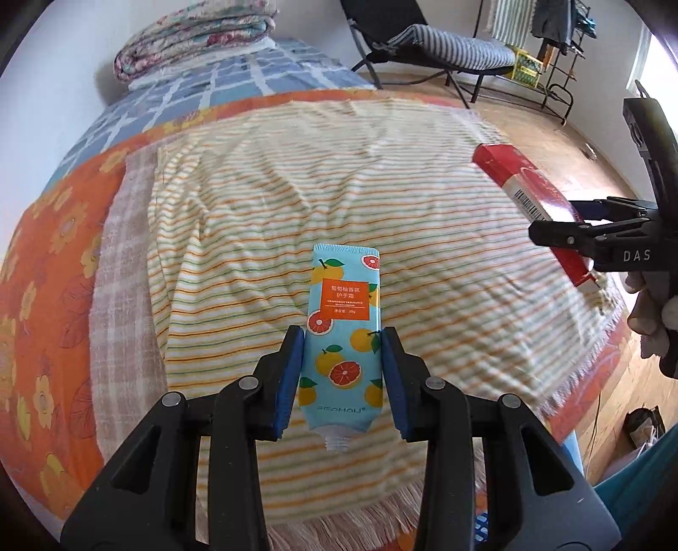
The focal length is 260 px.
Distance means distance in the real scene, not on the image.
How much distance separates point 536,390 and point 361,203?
0.233m

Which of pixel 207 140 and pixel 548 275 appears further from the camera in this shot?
pixel 207 140

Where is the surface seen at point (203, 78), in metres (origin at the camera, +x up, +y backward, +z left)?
(0.623, -0.604, 0.452)

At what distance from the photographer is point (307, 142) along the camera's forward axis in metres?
0.290

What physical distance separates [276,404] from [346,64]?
1.848m

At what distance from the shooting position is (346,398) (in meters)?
0.100

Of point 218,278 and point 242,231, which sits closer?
point 218,278

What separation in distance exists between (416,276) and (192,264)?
184 mm

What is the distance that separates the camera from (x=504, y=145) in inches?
7.45

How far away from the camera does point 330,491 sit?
11.8cm

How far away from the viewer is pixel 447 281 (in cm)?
20.1

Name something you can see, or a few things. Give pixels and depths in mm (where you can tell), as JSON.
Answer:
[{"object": "striped blanket", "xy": [271, 204], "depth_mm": 230}, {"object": "red box", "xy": [534, 195], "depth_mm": 150}, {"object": "light blue hand-cream tube", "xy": [343, 334], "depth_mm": 116}, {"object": "orange floral cover", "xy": [47, 254]}, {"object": "blue checked sheet", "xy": [237, 80], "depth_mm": 547}]

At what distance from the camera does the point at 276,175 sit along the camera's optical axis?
0.250 meters

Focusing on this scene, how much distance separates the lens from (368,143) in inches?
11.77

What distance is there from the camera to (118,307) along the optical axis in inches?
6.66

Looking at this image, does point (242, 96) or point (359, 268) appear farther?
point (242, 96)

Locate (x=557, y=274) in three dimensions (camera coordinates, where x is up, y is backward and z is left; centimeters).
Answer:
(-0.7, -21.8, -24.3)

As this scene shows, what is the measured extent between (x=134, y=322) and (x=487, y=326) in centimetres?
28.8
